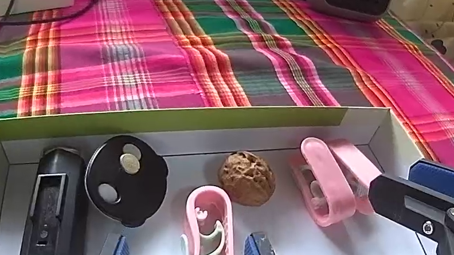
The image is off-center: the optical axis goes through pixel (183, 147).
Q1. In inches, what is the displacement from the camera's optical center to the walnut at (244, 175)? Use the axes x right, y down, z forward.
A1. 1.1, 0.4, 6.7

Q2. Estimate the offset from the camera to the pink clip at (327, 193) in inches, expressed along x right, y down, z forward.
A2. 2.8, 0.8, 6.6

